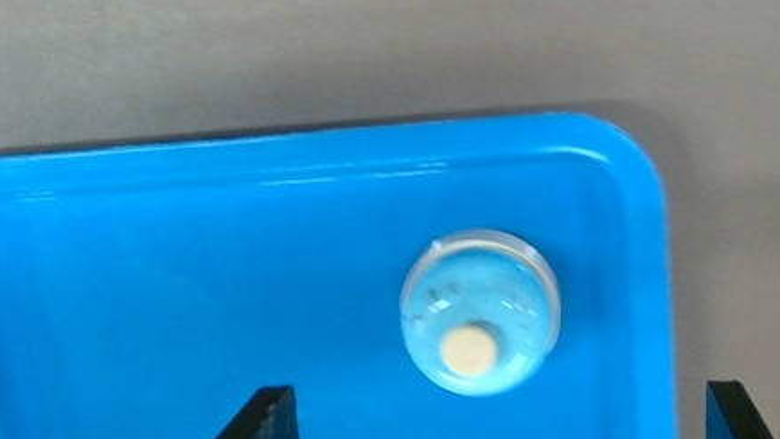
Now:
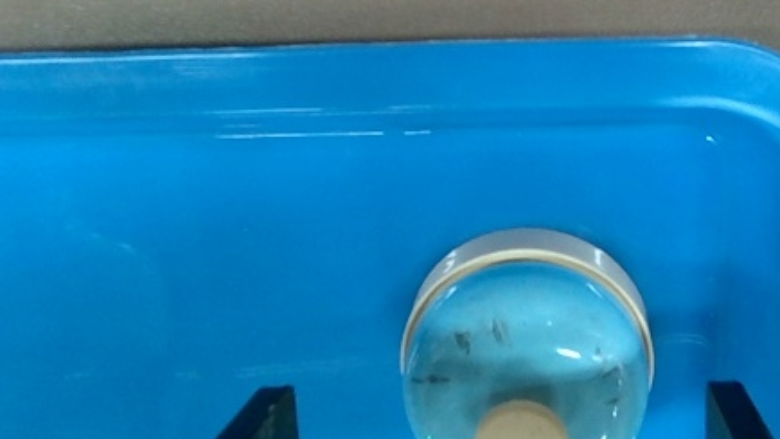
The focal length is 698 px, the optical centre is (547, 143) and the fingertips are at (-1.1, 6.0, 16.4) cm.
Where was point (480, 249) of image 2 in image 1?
[447, 242]
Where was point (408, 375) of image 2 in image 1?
[404, 315]
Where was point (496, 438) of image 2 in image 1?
[455, 349]
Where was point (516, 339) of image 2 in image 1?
[465, 292]
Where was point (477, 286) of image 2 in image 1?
[443, 263]
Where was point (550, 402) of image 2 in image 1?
[486, 326]
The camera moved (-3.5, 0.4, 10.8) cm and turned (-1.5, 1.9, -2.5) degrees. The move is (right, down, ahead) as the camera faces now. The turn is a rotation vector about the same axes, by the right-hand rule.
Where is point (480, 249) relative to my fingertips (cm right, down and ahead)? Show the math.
Match in image 1: (447, 242)
Lens distortion: small
Without the rotation = (447, 242) rotated by (1.5, -1.9, 2.5) degrees = (420, 219)
Disparity in x = 420 - 480 = -60 px
Pixels from centre = 420 - 547 = -127 px
Depth = (focal length * move right - pixels from centre * move ahead) / disparity = (698 * (-3.5) - (-127) * 10.8) / (-60) = (-2443 - (-1371.6)) / (-60) = -1071.4 / (-60) = 17.9 cm
Right of the camera = (x - centre x) * depth / focal length = (480 - 547) * 17.9 / 698 = -1.7 cm
Down from the camera = (y - centre y) * depth / focal length = (249 - 143) * 17.9 / 698 = 2.7 cm
Offset = (right, down, depth) - fingertips = (-1.7, 2.7, 17.9) - (-1.1, 6.0, 16.4) = (-0.6, -3.3, 1.5) cm
Between the fingers? no
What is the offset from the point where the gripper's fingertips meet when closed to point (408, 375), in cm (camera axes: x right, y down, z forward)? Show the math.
Match in image 1: (404, 315)
Lens distortion: small
Without the rotation = (404, 315) rotated by (1.5, -1.9, 2.5) degrees = (374, 290)
Disparity in y = 290 - 375 = -85 px
Pixels from centre = 290 - 143 = 147 px
Depth = (focal length * move down - pixels from centre * move ahead) / disparity = (698 * 0.4 - 147 * 10.8) / (-85) = (279.2 - 1587.6) / (-85) = -1308.4 / (-85) = 15.4 cm
Right of the camera = (x - centre x) * depth / focal length = (408 - 547) * 15.4 / 698 = -3.1 cm
Down from the camera = (y - centre y) * depth / focal length = (375 - 143) * 15.4 / 698 = 5.1 cm
Offset = (right, down, depth) - fingertips = (-3.1, 5.1, 15.4) - (-1.1, 6.0, 16.4) = (-2.0, -0.9, -1.0) cm
Between the fingers? yes
